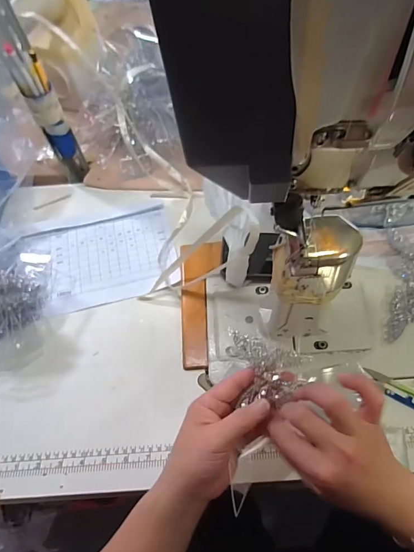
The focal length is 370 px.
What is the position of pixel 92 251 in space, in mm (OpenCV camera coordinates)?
(-175, -29, 621)

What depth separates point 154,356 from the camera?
1.590 ft

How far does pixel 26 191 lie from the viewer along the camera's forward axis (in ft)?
2.303

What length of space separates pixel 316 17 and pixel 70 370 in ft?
1.505

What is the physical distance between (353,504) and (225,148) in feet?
0.870

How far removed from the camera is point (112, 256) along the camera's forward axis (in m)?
0.610

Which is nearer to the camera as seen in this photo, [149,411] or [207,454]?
[207,454]

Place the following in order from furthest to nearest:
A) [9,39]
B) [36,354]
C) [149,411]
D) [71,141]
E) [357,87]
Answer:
[71,141] → [9,39] → [36,354] → [149,411] → [357,87]

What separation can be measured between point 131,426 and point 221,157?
340 millimetres

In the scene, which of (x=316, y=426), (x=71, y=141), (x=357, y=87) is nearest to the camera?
(x=357, y=87)

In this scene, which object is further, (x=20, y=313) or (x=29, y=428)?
(x=20, y=313)

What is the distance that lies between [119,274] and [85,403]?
20.4 cm

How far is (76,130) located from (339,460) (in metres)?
0.798

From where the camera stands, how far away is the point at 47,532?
2.879 feet

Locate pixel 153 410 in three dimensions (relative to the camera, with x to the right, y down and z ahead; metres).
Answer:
(-0.066, 0.169, 0.441)

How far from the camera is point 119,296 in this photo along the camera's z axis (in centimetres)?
55.9

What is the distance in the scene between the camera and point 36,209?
2.287 feet

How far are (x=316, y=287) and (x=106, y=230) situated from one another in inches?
15.70

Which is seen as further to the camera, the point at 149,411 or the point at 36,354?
the point at 36,354

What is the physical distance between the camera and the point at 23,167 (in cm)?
69.0

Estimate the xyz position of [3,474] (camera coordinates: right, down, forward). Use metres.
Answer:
(-0.235, 0.231, 0.413)

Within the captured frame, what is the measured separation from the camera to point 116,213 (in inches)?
26.60

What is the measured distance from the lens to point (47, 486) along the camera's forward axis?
0.395 meters
